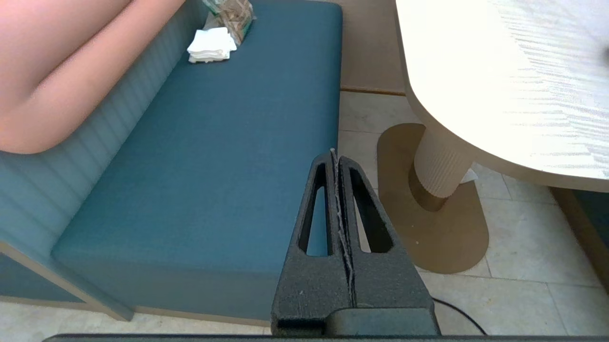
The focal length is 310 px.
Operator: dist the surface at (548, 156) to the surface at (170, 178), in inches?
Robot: About 25.4 in.
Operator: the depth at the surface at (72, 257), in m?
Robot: About 0.578 m.
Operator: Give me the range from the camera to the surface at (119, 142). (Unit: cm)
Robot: About 73.0 cm.
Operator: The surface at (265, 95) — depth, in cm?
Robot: About 85.1 cm.
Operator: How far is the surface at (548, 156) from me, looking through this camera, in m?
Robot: About 0.336 m.
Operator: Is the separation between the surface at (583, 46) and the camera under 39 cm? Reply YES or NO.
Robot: NO.
